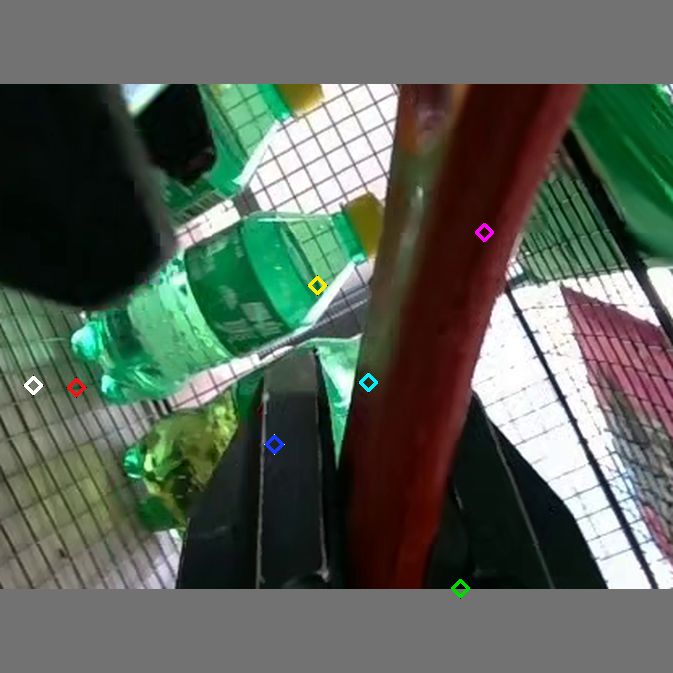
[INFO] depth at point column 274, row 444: 7cm.
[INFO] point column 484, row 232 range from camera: 5cm.
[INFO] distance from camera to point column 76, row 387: 27cm.
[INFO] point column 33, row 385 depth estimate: 24cm.
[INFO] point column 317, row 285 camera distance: 29cm.
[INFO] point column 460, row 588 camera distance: 6cm.
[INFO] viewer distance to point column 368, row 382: 6cm.
